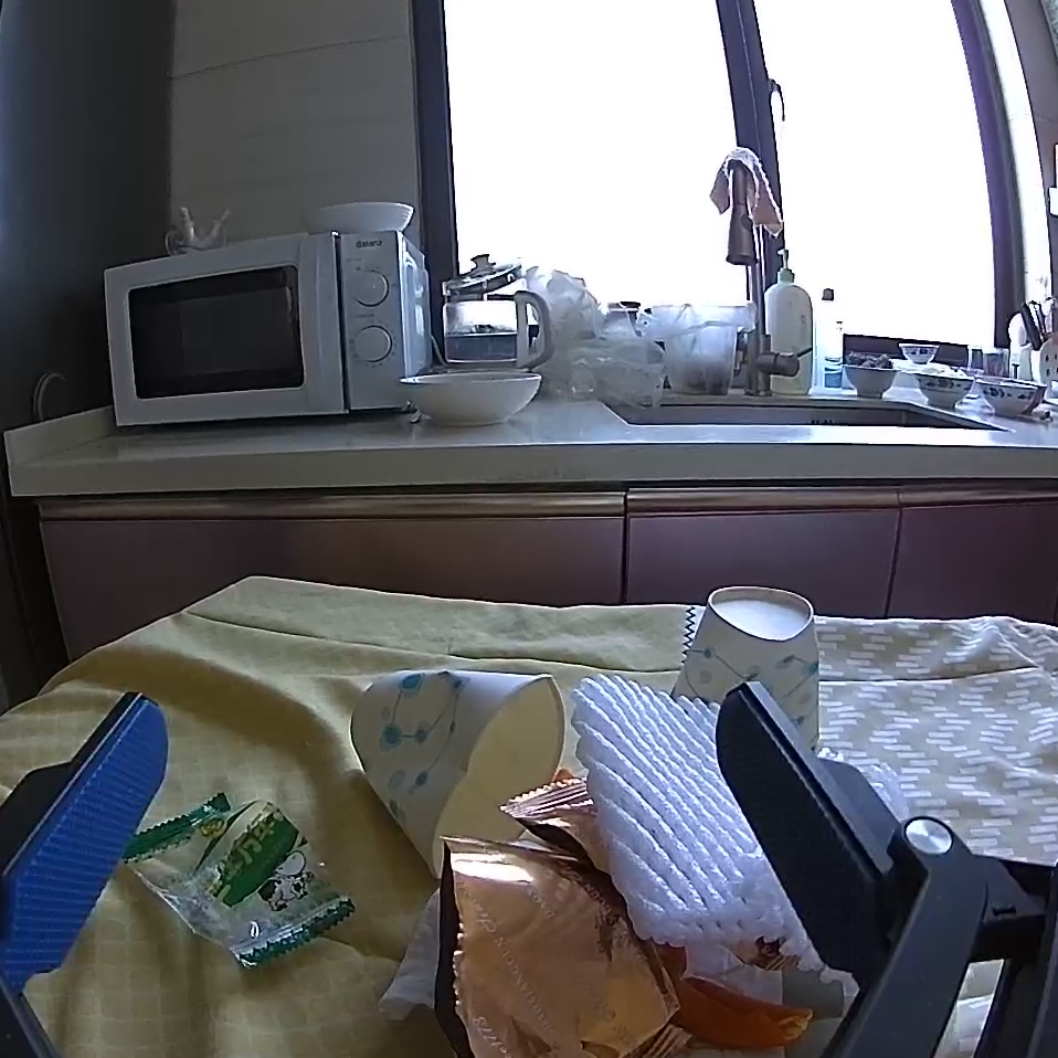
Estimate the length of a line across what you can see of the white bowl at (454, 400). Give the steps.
Real size ≈ 15.5 cm
Edge pixels: (409, 398), (531, 398)
Size in pixels = 531 - 409 = 122 px
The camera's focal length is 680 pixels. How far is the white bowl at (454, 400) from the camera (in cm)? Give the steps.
Distance from the camera = focal length · real size / size in pixels = 680 · 15.5 / 122 = 86.4 cm
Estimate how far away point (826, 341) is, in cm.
111.5
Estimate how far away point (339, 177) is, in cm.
116.5
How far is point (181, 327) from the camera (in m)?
0.901
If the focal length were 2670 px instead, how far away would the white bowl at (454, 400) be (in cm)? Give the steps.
Distance from the camera = focal length · real size / size in pixels = 2670 · 15.5 / 122 = 339.2 cm
